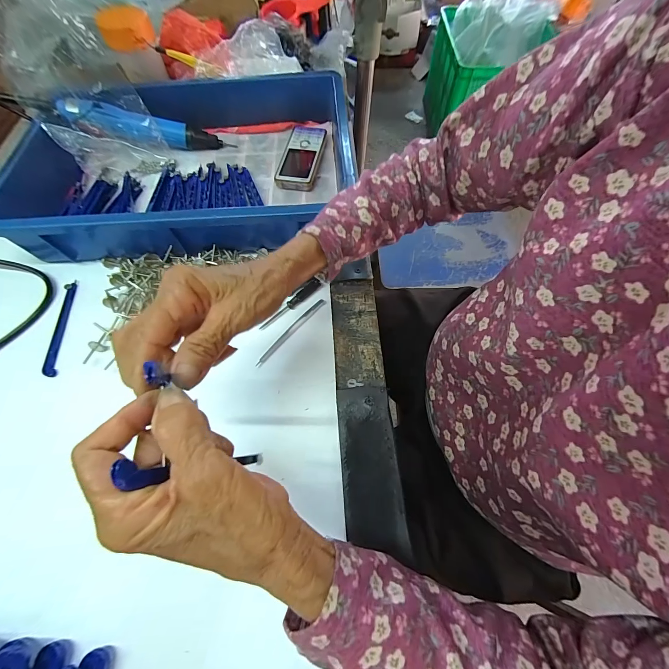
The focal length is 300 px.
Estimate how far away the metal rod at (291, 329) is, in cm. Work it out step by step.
Edges: (256, 365), (323, 299)
Real span across the line of sight ≈ 10.9 cm
Span in pixels = √((323 − 256)² + (365 − 299)²) = 94 px
Distance from the camera = focal length × real span ÷ span in pixels = 300 × 10.9 ÷ 94 = 34.8 cm
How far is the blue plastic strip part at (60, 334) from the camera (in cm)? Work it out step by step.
Edges: (70, 283), (48, 377)
Real span across the line of sight ≈ 11.4 cm
Span in pixels = √((70 − 48)² + (377 − 283)²) = 97 px
Distance from the camera = focal length × real span ÷ span in pixels = 300 × 11.4 ÷ 97 = 35.3 cm
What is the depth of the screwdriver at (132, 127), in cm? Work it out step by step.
Edges: (55, 104), (222, 148)
Real span across the line of sight ≈ 26.1 cm
Span in pixels = √((222 − 55)² + (148 − 104)²) = 173 px
Distance from the camera = focal length × real span ÷ span in pixels = 300 × 26.1 ÷ 173 = 45.3 cm
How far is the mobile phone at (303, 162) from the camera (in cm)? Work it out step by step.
Edges: (308, 126), (292, 190)
Real span across the line of sight ≈ 9.9 cm
Span in pixels = √((308 − 292)² + (190 − 126)²) = 66 px
Distance from the camera = focal length × real span ÷ span in pixels = 300 × 9.9 ÷ 66 = 45.0 cm
